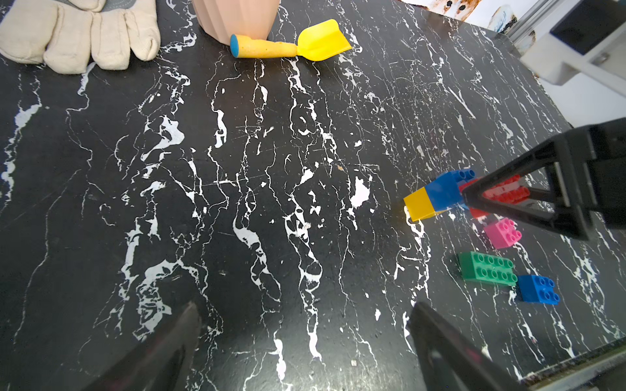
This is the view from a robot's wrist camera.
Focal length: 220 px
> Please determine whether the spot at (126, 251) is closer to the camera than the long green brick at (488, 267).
Yes
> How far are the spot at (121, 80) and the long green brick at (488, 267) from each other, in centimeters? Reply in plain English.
The spot at (121, 80) and the long green brick at (488, 267) are 49.1 cm apart.
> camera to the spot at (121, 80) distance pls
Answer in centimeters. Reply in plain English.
From the lens, the spot at (121, 80) is about 25.2 cm away.
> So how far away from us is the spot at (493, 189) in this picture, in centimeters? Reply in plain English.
The camera sees the spot at (493, 189) at a depth of 20.0 cm.
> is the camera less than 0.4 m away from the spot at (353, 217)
Yes
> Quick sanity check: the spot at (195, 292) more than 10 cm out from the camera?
Yes
